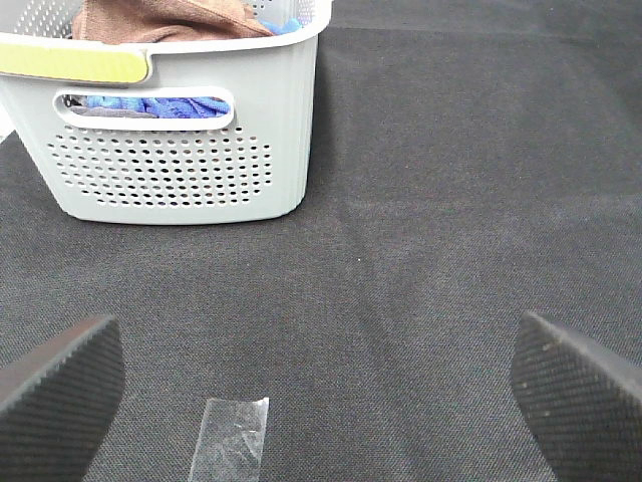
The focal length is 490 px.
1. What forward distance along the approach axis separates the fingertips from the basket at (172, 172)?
26.0 centimetres
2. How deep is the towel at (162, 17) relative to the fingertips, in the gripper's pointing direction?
40.1 centimetres
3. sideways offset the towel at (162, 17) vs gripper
left: 14.0 centimetres
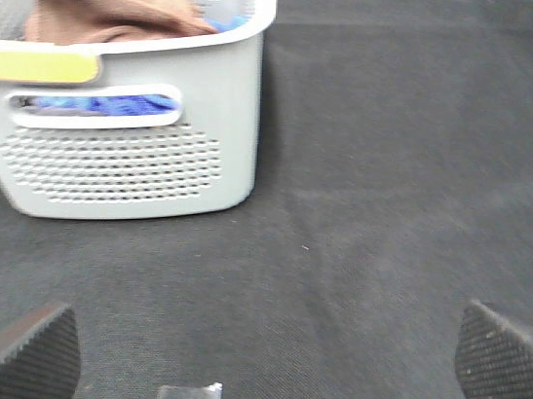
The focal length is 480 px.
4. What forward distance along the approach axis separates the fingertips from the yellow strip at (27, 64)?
18.4 centimetres
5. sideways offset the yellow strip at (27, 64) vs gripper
left: 13.3 centimetres
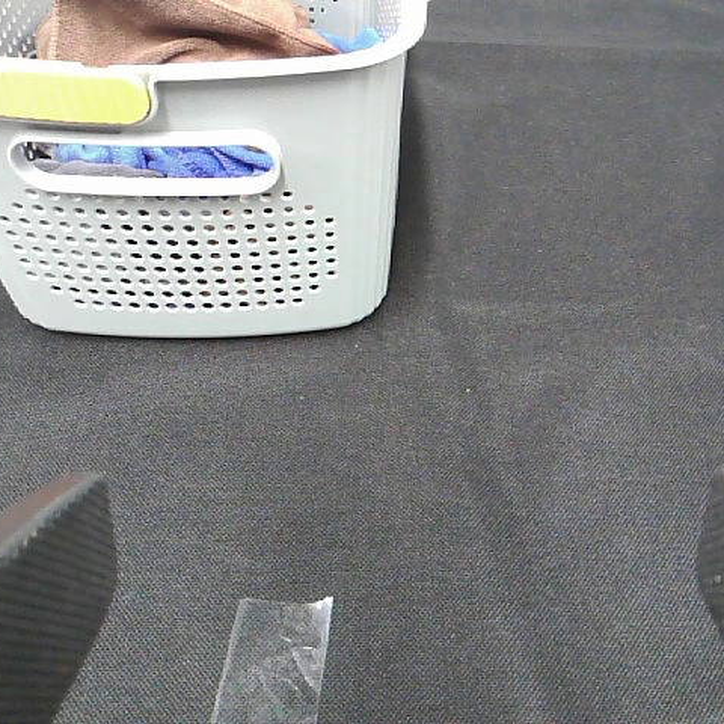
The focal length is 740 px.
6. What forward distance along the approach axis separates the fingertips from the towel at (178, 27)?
40.2 centimetres
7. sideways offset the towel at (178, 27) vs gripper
left: 13.7 centimetres
